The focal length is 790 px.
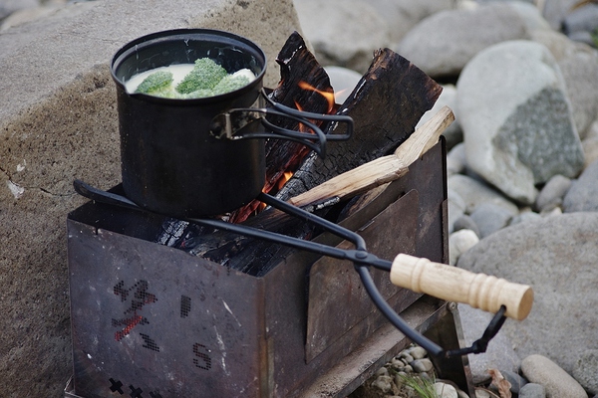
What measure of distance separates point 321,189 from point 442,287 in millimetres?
657

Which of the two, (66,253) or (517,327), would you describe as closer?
(66,253)

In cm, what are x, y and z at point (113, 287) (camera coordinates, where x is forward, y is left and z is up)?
(243, 58, -27)

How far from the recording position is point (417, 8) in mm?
7293

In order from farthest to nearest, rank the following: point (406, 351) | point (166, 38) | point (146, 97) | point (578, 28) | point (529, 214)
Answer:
point (578, 28) > point (529, 214) > point (406, 351) > point (166, 38) > point (146, 97)

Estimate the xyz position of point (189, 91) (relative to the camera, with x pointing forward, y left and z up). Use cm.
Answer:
(222, 31, 31)

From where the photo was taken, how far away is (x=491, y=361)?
3361 mm

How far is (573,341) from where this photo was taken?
3406 millimetres

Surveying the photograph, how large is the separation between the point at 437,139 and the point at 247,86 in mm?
948

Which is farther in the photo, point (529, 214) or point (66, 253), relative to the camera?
point (529, 214)

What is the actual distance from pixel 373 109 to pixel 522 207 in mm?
2428

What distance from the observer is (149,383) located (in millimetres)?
2502

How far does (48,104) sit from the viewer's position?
2.60 metres

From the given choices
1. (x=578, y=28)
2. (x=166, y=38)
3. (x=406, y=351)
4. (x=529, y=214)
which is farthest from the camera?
(x=578, y=28)

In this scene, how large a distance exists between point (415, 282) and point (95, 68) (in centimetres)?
148

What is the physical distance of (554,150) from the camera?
493cm

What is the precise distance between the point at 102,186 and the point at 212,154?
0.88 metres

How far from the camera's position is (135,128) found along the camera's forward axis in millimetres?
2119

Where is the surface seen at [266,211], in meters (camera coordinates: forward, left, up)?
(2.51, 0.10, -0.04)

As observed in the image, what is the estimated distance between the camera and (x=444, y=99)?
5316 millimetres

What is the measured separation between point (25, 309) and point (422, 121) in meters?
2.94

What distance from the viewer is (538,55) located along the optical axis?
5051 millimetres
